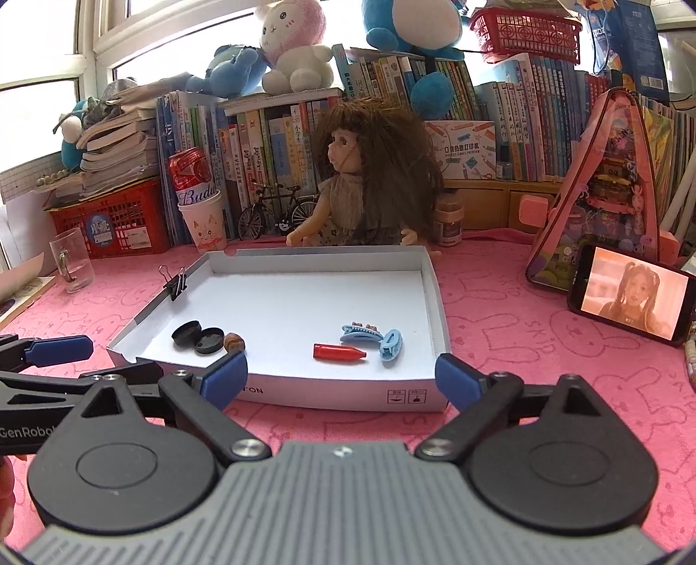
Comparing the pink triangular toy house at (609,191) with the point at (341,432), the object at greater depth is the pink triangular toy house at (609,191).
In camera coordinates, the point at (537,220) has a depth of 35.0 centimeters.
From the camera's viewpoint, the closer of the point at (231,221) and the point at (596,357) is the point at (596,357).
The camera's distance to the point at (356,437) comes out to 20.2 centimeters.
